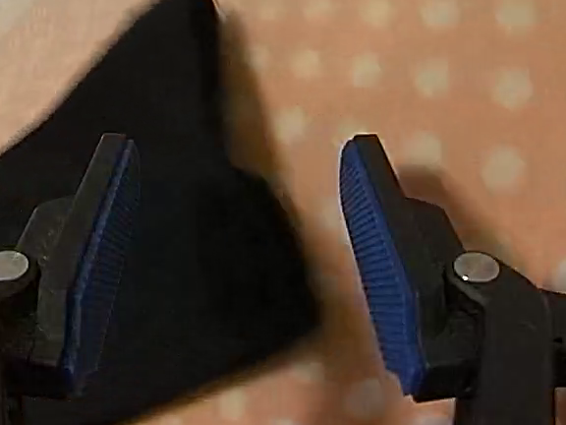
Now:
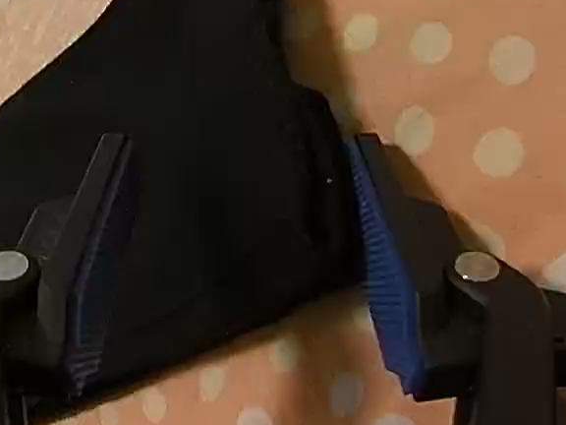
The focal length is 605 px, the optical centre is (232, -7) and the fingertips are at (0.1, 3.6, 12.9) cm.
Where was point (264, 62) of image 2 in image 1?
[208, 146]
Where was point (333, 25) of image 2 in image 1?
[267, 115]
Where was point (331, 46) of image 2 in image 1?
[265, 135]
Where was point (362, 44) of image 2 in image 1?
[292, 135]
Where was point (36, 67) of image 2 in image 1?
out of view
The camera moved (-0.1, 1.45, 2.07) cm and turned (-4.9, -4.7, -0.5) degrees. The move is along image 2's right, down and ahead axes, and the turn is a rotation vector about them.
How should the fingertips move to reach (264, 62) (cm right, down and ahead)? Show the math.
Match in image 1: (208, 146)
Lens distortion: too large to triangulate
Estimated depth ≈ 14.5 cm
Right of the camera = (x - centre x) * depth / focal length = (264 - 232) * 14.5 / 605 = 0.8 cm
Down from the camera = (y - centre y) * depth / focal length = (62 - (-7)) * 14.5 / 605 = 1.7 cm
Offset = (right, down, depth) - fingertips = (0.8, 1.7, 14.5) - (0.1, 3.6, 12.9) = (0.7, -1.9, 1.6) cm
If I closed now, would that point be between the fingertips? no
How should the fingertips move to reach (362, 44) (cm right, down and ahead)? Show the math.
Match in image 1: (292, 135)
Lens distortion: too large to triangulate
Estimated depth ≈ 13.9 cm
Right of the camera = (x - centre x) * depth / focal length = (362 - 232) * 13.9 / 605 = 3.0 cm
Down from the camera = (y - centre y) * depth / focal length = (44 - (-7)) * 13.9 / 605 = 1.2 cm
Offset = (right, down, depth) - fingertips = (3.0, 1.2, 13.9) - (0.1, 3.6, 12.9) = (2.9, -2.4, 1.0) cm
If I closed now, would that point be between the fingertips? no
